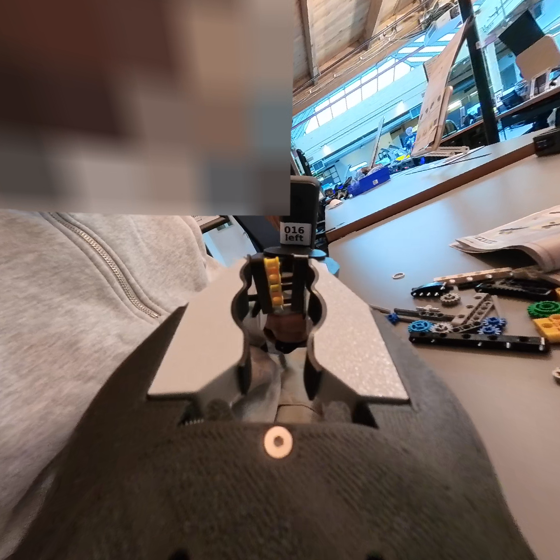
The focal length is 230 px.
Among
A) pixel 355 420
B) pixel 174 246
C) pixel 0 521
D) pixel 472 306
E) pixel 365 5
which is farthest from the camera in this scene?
pixel 365 5

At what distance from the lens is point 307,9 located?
3452mm

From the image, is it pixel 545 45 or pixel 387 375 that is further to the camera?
pixel 545 45

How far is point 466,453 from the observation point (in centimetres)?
5.2

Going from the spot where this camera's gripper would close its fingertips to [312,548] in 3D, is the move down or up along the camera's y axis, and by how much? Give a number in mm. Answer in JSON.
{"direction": "down", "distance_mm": 57}

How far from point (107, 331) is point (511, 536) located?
0.219m

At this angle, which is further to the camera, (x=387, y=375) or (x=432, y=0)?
(x=432, y=0)

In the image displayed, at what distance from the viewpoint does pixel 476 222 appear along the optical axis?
40.3 cm

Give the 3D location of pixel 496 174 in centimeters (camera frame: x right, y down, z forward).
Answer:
(57.6, -28.1, 62.5)

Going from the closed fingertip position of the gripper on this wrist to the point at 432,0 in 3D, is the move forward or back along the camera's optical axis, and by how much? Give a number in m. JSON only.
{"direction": "forward", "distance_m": 4.307}

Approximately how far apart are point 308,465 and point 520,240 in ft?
1.145

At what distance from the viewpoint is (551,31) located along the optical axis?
3614 millimetres

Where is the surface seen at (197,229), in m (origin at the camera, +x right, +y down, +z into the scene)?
(-0.127, -0.078, 0.359)

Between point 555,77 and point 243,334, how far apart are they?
3499mm

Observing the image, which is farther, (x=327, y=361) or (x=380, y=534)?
(x=327, y=361)

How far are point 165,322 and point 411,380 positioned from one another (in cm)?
8.2

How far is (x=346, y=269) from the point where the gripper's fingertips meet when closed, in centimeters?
36.7

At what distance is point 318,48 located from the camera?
4.635 metres

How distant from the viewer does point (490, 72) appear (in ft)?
14.347

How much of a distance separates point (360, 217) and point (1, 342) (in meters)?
0.862

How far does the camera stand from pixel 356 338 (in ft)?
0.261

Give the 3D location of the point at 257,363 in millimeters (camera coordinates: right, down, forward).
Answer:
(-26, 97, 271)

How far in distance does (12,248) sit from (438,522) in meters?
0.250

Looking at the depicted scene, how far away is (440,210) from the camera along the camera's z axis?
563 mm

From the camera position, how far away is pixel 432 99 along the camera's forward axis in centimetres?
113.3

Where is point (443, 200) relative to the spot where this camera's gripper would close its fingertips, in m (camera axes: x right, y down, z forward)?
(0.441, -0.200, 0.481)

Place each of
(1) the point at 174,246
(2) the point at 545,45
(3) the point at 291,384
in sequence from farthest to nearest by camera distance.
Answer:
(2) the point at 545,45 → (1) the point at 174,246 → (3) the point at 291,384
